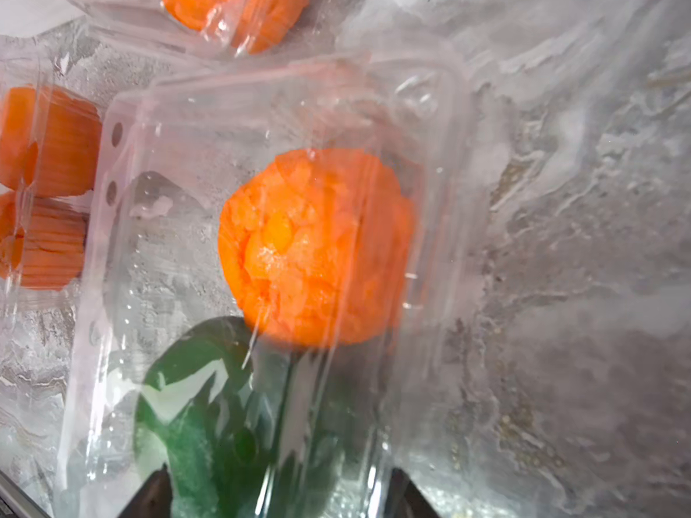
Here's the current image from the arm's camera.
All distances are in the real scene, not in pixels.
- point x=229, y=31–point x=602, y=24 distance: 123 millimetres.
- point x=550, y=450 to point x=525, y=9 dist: 122 millimetres.
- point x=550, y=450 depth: 122 millimetres.
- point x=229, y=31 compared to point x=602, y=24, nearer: Point x=602, y=24.
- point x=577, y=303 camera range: 122 millimetres.
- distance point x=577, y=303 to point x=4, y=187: 300 millimetres.
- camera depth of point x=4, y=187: 215 millimetres.
